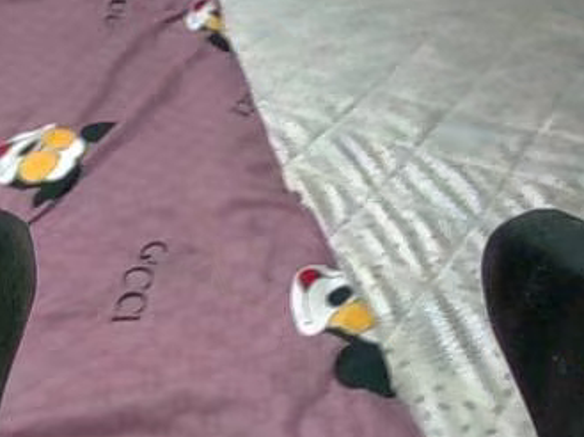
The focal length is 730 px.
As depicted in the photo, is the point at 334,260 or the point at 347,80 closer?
the point at 334,260

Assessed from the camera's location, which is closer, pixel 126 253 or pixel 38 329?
pixel 38 329

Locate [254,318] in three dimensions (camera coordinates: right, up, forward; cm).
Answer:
(-2.8, -7.1, 51.4)

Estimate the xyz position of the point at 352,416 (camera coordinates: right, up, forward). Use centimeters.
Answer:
(3.6, -12.2, 45.3)

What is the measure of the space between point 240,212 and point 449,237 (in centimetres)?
18.0

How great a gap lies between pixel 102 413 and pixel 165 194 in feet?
0.778

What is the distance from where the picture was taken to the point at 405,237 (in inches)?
24.82

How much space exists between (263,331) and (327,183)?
0.221m

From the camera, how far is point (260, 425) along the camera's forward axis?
0.437 meters

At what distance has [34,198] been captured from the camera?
62.3 cm

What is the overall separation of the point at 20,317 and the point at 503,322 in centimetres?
6.6

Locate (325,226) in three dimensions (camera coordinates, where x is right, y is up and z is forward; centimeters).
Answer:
(2.8, -0.7, 63.8)

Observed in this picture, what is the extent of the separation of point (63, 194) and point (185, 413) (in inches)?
10.65

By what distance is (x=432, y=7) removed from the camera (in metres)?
1.030

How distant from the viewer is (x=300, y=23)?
97.6 centimetres

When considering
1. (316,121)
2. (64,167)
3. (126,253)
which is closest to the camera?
(126,253)

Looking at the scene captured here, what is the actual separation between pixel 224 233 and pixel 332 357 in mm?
152

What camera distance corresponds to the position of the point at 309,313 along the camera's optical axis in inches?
20.62

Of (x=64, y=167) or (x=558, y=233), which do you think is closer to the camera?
(x=558, y=233)

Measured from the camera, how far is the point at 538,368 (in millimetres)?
92

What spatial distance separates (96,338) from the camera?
0.494 metres

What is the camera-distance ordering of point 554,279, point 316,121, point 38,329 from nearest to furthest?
1. point 554,279
2. point 38,329
3. point 316,121

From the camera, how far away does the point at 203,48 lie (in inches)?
33.33
